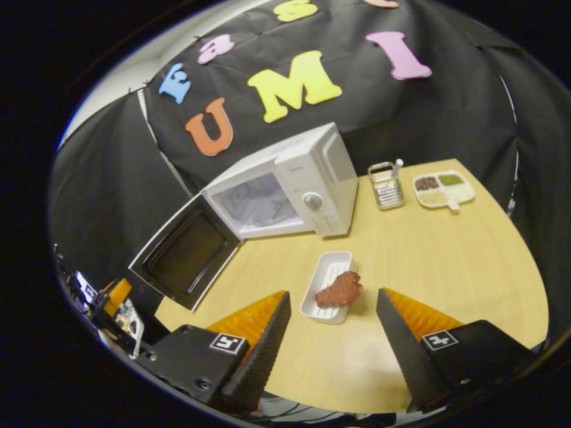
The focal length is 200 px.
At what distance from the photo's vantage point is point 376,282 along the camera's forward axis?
0.934ft

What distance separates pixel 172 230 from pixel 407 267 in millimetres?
571

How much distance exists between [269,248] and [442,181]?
55.5cm

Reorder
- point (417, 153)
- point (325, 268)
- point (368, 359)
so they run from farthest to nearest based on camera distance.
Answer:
point (417, 153) → point (325, 268) → point (368, 359)

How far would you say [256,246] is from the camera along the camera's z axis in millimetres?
577

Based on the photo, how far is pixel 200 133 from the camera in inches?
35.43

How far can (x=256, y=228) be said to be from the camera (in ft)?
1.950

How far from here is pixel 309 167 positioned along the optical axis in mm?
333

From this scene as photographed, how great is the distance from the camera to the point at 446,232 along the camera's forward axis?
290 millimetres

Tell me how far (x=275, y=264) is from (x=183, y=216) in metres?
0.302

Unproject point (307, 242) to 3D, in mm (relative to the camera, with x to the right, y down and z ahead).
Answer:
(55, 83, 483)

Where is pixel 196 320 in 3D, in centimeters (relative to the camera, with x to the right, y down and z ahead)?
(-26.5, 31.8, 40.6)

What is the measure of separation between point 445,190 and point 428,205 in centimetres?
8.5

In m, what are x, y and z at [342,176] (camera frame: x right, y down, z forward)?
(0.135, -0.106, 0.439)

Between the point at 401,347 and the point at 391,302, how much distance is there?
40 millimetres

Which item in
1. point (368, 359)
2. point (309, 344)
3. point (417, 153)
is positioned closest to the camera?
point (368, 359)

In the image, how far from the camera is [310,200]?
366 millimetres

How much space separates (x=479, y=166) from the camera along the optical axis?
471 mm

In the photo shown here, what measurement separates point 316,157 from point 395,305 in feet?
1.006

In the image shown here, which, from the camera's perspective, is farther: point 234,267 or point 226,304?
point 234,267

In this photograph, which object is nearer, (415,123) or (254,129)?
(415,123)

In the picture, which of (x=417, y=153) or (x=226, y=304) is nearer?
(x=226, y=304)

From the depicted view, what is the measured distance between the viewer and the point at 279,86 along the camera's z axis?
0.647 metres
